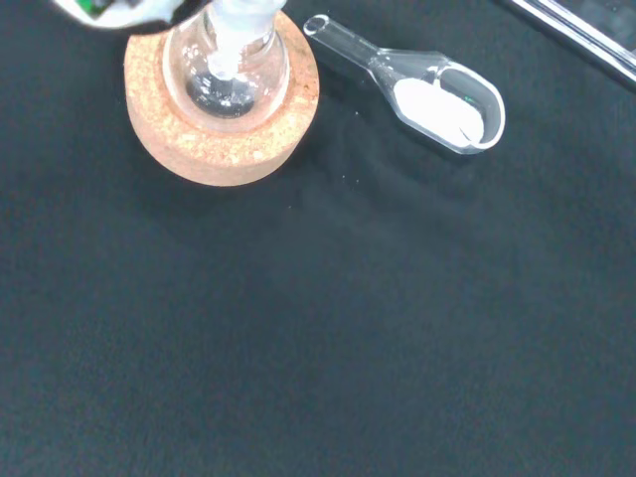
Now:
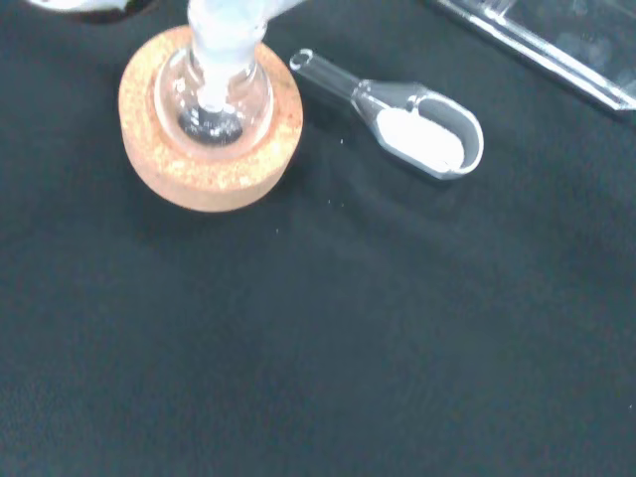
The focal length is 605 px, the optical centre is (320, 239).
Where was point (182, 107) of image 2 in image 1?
[192, 75]
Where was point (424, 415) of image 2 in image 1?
[437, 398]
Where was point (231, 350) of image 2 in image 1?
[241, 331]
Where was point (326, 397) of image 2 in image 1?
[338, 379]
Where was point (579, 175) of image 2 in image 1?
[599, 152]
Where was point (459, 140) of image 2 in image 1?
[479, 113]
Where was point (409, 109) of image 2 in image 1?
[430, 80]
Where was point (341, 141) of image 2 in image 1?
[356, 113]
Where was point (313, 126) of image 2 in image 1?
[327, 96]
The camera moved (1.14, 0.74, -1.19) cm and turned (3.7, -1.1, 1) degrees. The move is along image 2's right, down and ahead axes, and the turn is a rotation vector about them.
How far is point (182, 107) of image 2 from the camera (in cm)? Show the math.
Same point in image 1: (192, 75)
Lens distortion: small
Corrected for the turn = (192, 75) rotated by (-3.7, 1.1, -1) degrees = (203, 119)
Disparity in x = 203 - 182 = 21 px
Pixels from centre = 203 - 320 = -117 px
Depth = (focal length · move right - pixels from centre · move ahead) / disparity = (605 · 1.14 - (-117) · (-1.19)) / 21 = (689.7 - 139.23) / 21 = 550.47 / 21 = 26.2 cm
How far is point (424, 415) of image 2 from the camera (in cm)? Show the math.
Same point in image 1: (437, 398)
Lens distortion: small
Corrected for the turn = (437, 398) rotated by (-3.7, 1.1, -1) degrees = (455, 439)
Disparity in x = 455 - 424 = 31 px
Pixels from centre = 455 - 320 = 135 px
Depth = (focal length · move right - pixels from centre · move ahead) / disparity = (605 · 1.14 - 135 · (-1.19)) / 31 = (689.7 - (-160.65)) / 31 = 850.35 / 31 = 27.4 cm
